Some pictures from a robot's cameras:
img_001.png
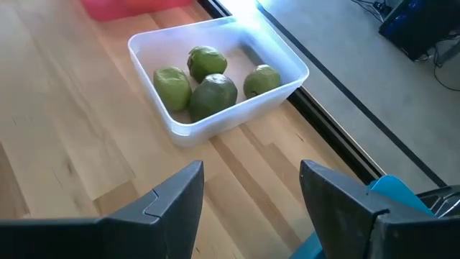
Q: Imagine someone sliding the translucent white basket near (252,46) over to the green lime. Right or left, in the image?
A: left
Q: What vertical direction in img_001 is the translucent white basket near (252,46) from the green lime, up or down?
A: up
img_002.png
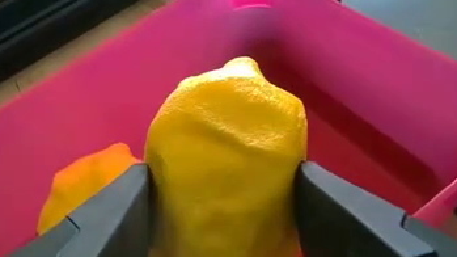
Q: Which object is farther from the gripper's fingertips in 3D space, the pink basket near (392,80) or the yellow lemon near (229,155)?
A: pink basket
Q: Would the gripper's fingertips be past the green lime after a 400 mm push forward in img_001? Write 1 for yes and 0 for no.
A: 1
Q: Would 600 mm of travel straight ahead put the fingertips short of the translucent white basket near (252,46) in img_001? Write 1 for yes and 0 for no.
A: 0
